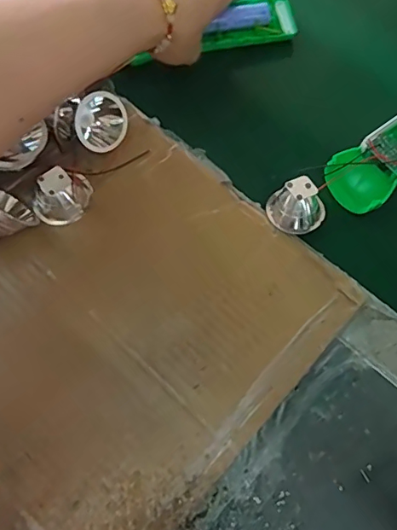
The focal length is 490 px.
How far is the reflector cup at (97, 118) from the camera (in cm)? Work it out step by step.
Edges: (101, 90), (101, 154)
Physical size ≈ 4.8 cm
Apparent size = 154 - 90 = 64 px
Depth = focal length × physical size / apparent size = 490 × 4.8 / 64 = 36.8 cm
